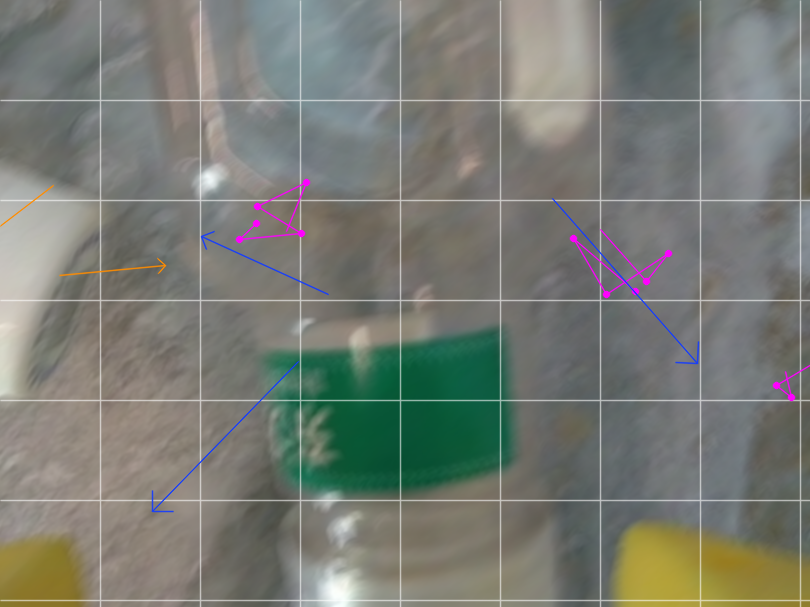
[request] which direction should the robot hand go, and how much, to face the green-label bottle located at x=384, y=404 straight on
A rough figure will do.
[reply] Lining up the fingers on the green-label bottle located at x=384, y=404 means moving them 0 cm right and 2 cm up.
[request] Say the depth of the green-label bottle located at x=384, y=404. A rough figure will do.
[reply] Measured from the camera, the green-label bottle located at x=384, y=404 is 9 cm away.
